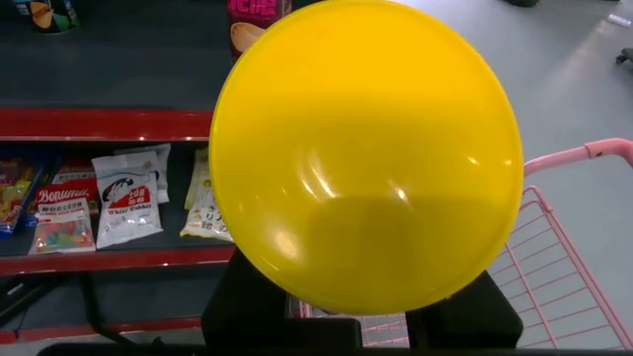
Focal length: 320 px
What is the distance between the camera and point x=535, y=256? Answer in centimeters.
134.0 cm.

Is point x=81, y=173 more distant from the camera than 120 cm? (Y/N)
N.

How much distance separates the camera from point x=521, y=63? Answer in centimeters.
220.9 cm.

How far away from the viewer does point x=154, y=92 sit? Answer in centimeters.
43.0 cm.

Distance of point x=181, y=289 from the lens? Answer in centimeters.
106.1 cm.

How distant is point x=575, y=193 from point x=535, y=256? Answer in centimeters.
48.6 cm.

